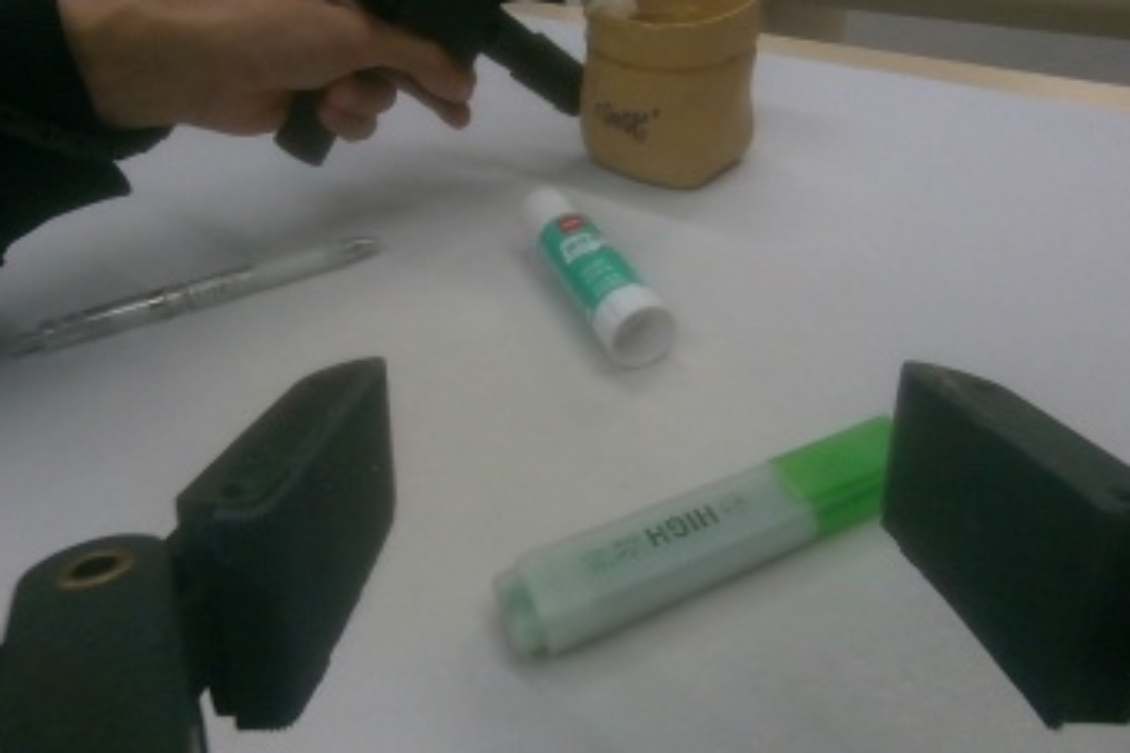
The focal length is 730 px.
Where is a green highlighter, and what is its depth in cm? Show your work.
Pixel: (701, 531)
Opposite edges: (684, 494), (718, 581)
Apparent size = √((718 - 684)² + (581 - 494)²) = 93 px
Actual size ≈ 2.3 cm
Depth = focal length · actual size / apparent size = 730 · 2.3 / 93 = 18.1 cm
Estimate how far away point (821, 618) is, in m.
0.18
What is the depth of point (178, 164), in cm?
42.6
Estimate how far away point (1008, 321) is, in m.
0.26
